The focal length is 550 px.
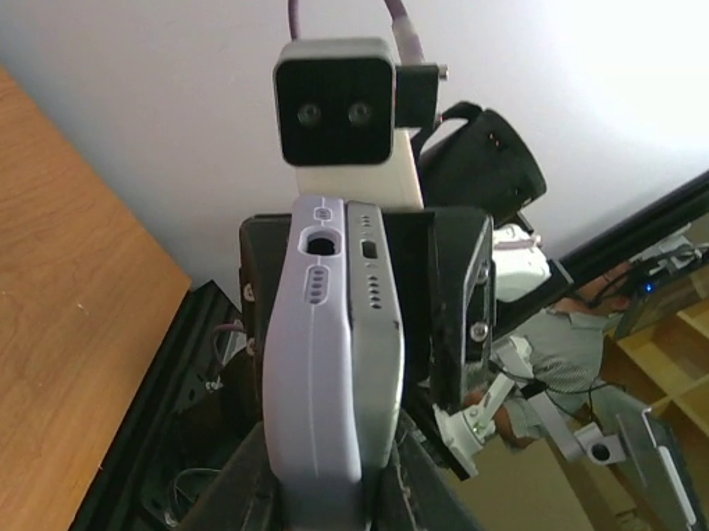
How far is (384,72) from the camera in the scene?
0.605 feet

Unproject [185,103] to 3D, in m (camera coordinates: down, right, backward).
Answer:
(-0.211, -0.220, -0.691)

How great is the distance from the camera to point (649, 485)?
0.715m

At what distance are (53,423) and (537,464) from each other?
367.8 centimetres

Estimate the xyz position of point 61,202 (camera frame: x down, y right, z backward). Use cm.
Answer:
(-6.9, -32.1, -57.4)

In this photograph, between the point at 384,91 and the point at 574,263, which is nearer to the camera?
the point at 384,91

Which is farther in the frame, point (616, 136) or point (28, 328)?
point (616, 136)

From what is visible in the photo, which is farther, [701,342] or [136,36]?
[701,342]

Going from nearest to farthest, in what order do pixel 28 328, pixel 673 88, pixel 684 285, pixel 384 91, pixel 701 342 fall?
pixel 384 91 → pixel 28 328 → pixel 673 88 → pixel 684 285 → pixel 701 342

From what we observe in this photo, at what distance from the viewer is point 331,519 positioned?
7.4 centimetres

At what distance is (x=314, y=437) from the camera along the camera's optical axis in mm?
71

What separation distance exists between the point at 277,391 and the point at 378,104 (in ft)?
0.463

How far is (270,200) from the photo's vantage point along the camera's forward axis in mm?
749

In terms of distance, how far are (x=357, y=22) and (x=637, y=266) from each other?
19.68 inches

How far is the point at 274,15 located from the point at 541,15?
32.6 centimetres

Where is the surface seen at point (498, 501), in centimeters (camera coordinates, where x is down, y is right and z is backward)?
(150.9, 91.7, -355.7)

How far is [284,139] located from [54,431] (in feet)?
1.097

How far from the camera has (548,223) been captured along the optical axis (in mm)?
771

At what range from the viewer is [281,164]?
0.731 metres

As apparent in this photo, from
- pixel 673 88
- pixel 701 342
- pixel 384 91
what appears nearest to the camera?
pixel 384 91

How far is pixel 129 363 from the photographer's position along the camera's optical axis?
525 mm

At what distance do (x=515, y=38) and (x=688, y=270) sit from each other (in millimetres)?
373

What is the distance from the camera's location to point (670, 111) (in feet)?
2.373
